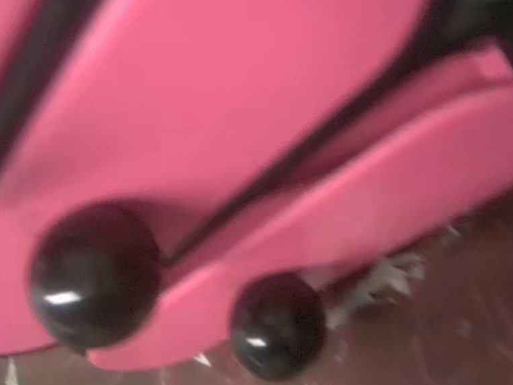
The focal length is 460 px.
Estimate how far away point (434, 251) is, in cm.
14.2
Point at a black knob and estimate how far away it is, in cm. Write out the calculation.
Pixel: (96, 265)
Opposite edges: (65, 217), (126, 338)
Size in the image = √((126 − 65)² + (338 − 217)²) = 136 px
True size ≈ 2.7 cm
Distance = focal length × true size / size in the image = 460 × 2.7 / 136 = 9.1 cm
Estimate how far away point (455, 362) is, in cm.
13.2
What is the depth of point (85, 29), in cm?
6.9
